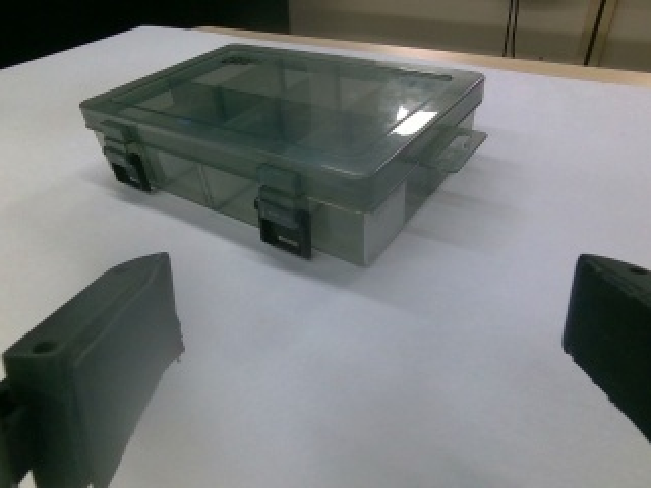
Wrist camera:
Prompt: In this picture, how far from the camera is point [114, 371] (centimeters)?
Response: 7.1 cm

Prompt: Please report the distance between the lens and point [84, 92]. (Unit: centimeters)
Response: 41.9 cm

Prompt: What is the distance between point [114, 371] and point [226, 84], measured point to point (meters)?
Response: 0.238 m

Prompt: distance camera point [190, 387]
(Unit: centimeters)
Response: 15.4 cm

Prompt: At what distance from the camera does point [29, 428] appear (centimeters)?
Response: 6.1 cm

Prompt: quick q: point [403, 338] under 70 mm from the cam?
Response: no

